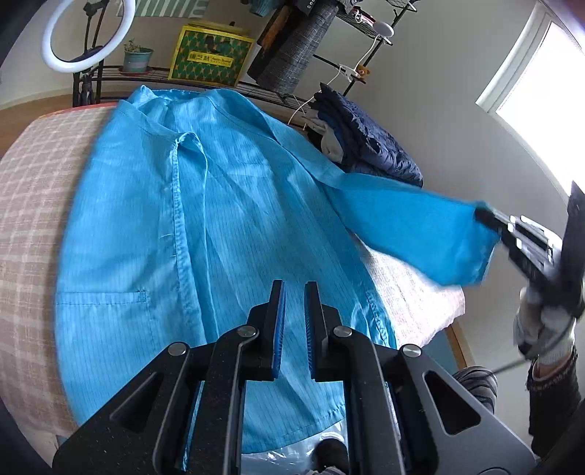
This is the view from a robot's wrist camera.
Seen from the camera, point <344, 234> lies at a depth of 36 cm.
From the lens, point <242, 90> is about 92 cm away.
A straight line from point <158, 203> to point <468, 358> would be 143 cm long.
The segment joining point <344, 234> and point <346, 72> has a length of 98 cm.
